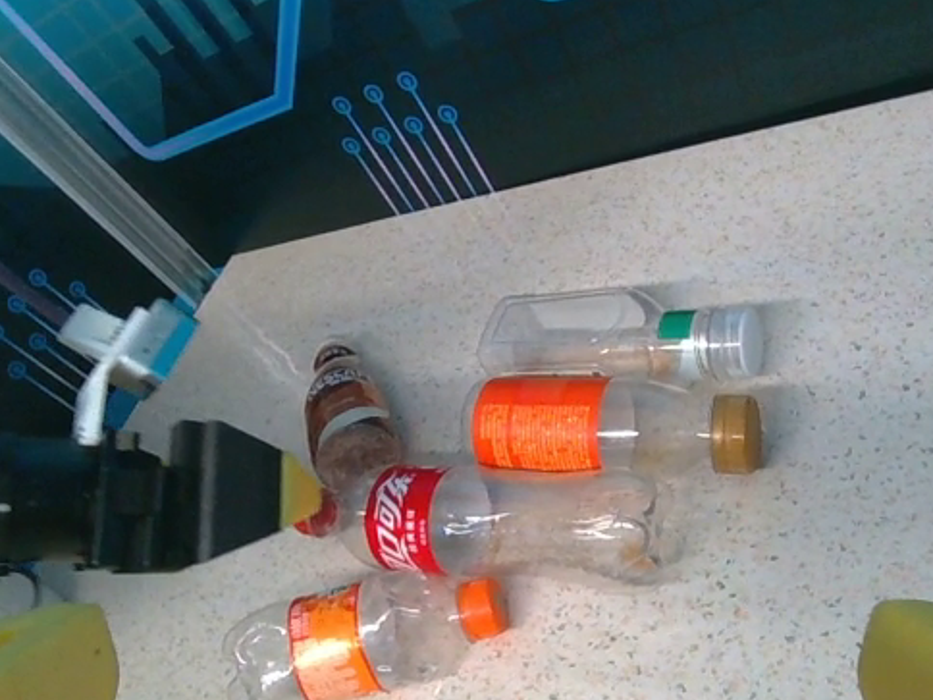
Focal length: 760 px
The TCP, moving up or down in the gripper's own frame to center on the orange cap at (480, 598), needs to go 20.8 centimeters down.
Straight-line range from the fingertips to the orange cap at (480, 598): 30.5 centimeters.
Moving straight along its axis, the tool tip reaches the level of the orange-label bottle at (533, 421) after 28.3 centimeters.
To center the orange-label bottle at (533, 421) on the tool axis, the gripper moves 2.9 centimeters to the right and 13.8 centimeters down.
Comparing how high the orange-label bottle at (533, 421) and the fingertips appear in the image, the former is higher.
